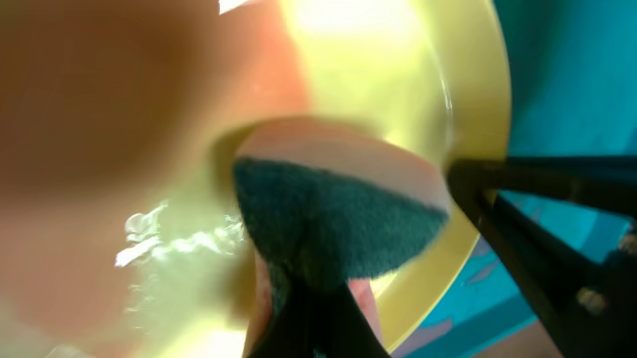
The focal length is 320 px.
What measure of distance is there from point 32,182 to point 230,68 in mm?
62

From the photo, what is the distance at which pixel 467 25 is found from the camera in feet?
0.372

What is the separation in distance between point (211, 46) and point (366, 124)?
2.31 inches

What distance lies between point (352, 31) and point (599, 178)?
0.091 m

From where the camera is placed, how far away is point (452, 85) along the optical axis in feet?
0.414

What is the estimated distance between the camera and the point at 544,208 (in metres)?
0.200

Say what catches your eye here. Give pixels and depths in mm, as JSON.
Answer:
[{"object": "plate", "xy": [418, 81], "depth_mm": 120}]

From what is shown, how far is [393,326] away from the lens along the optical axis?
0.488ft

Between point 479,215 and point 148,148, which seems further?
point 479,215

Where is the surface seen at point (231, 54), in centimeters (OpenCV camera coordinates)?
(-2.5, -3.6, 9.1)

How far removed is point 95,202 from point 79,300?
37mm

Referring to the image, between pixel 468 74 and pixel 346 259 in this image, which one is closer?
pixel 346 259

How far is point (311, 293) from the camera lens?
7.9 cm

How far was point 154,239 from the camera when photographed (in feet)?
0.342

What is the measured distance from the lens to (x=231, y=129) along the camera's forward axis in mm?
100

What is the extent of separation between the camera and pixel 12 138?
81mm

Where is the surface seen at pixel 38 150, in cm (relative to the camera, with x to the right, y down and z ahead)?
(-7.5, -0.8, 8.4)

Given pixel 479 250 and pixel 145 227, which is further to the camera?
pixel 479 250
